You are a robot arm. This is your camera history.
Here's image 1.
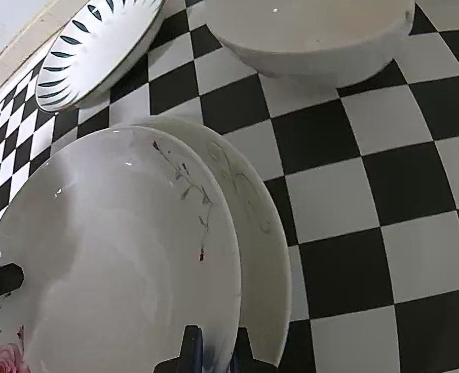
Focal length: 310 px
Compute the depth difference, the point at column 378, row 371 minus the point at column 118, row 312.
-1.5in.

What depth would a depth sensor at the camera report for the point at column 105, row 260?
6.6in.

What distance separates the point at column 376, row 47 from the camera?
4.6in.

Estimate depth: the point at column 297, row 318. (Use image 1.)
5.5in.

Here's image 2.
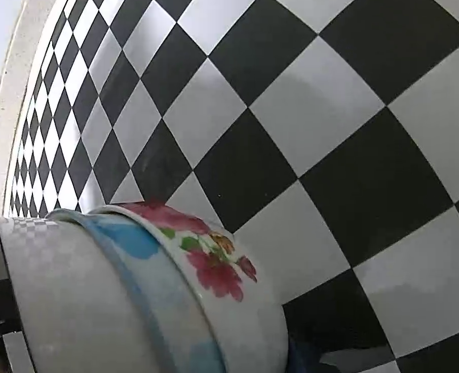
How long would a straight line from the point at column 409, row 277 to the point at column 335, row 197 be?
1.7in.

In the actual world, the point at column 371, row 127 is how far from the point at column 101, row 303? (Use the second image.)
4.2in.

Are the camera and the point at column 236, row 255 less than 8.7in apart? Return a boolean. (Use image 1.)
True

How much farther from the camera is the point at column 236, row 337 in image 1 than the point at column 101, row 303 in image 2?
1.3in.

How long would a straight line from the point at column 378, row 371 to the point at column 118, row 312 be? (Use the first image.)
5.5in.

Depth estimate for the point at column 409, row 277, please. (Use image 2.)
3.9in.

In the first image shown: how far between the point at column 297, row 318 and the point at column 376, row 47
5.2in.

